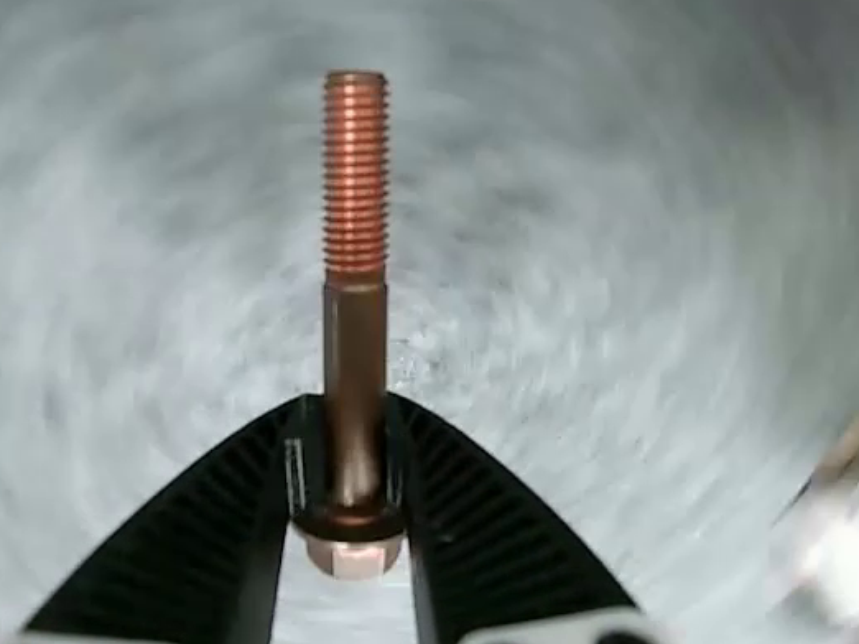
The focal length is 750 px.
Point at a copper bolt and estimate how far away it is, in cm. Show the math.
Position in the image: (354, 94)
Edge pixels: (354, 71), (354, 509)
Apparent size = 509 - 71 = 438 px
Physical size: about 6.8 cm
Depth = focal length * physical size / apparent size = 750 * 6.8 / 438 = 11.6 cm
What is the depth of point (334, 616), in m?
0.21
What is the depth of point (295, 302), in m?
0.16
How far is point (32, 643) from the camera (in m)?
0.08
